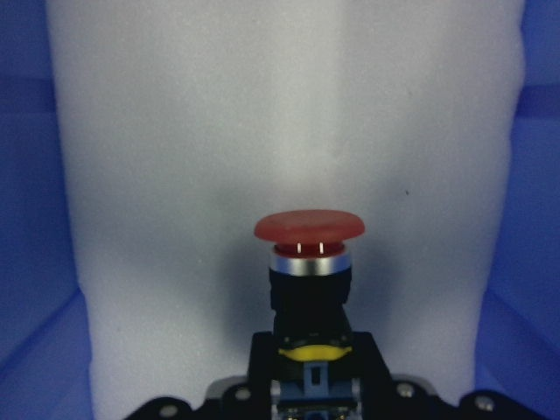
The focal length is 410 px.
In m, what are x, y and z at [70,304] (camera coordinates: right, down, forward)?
(-0.086, 0.039, 0.166)

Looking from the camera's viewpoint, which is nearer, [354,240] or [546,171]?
[546,171]

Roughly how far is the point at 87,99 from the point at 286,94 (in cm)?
7.6

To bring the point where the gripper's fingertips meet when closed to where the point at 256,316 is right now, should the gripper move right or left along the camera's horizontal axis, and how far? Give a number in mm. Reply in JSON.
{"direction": "left", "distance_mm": 23}

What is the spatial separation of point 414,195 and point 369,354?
0.07 meters

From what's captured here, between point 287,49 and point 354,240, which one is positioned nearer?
point 287,49

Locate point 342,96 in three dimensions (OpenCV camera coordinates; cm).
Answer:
(2.4, -4.4, 15.9)

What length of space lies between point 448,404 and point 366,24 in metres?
0.13

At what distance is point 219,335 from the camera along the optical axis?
0.598 ft

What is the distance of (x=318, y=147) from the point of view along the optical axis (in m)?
0.16

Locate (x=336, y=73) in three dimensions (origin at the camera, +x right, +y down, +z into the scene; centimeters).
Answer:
(2.1, -5.3, 15.6)

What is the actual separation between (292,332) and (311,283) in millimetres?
18

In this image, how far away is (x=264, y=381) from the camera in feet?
0.41

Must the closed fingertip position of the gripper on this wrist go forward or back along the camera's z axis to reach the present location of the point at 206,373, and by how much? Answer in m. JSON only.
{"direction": "forward", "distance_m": 0.026}

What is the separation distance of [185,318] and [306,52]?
12.2cm

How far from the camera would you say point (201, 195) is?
0.17 meters

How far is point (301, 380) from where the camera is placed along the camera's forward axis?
5.22 inches

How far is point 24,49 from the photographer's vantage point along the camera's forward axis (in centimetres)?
13.7

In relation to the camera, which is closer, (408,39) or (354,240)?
(408,39)

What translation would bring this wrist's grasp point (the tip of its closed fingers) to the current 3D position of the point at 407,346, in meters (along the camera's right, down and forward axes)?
(0.046, 0.005, 0.026)

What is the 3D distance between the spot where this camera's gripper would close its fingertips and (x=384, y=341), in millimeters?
44

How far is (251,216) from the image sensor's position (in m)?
0.17

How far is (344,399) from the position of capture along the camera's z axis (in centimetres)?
12.8

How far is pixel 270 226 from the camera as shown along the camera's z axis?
142 mm

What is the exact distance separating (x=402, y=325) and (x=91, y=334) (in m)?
0.14
